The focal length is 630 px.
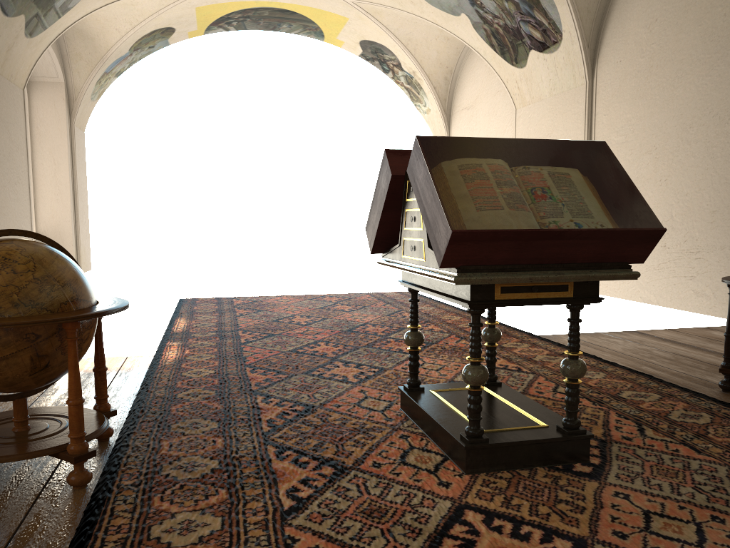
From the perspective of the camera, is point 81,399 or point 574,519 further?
point 81,399

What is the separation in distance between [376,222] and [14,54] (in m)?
10.7

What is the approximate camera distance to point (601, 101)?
12.3 meters

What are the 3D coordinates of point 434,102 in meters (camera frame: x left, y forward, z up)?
(-2.19, 19.87, 5.79)

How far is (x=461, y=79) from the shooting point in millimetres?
19104

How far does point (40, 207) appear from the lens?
1726 centimetres

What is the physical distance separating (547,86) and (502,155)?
37.3 ft

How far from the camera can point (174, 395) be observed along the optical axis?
5.31m

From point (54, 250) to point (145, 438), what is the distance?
1.40 metres

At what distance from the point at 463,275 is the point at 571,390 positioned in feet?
3.53

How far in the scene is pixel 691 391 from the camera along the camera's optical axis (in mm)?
5382

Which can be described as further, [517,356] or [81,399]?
[517,356]

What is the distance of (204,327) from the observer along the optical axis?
8.69 meters

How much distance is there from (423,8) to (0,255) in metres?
14.2

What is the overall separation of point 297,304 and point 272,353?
416 cm

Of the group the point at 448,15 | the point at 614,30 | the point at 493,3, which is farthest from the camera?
the point at 448,15

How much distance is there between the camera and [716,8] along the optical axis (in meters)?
9.45

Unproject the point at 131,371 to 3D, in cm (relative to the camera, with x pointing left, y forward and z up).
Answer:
(232, 629, -84)

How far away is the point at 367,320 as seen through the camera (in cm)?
931

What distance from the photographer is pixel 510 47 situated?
1440 cm

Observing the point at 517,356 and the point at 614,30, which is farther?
the point at 614,30

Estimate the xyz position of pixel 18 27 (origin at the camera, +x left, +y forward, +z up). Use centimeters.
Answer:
(633, 1154, 473)

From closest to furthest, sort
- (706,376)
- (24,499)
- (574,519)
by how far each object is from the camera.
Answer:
(574,519)
(24,499)
(706,376)
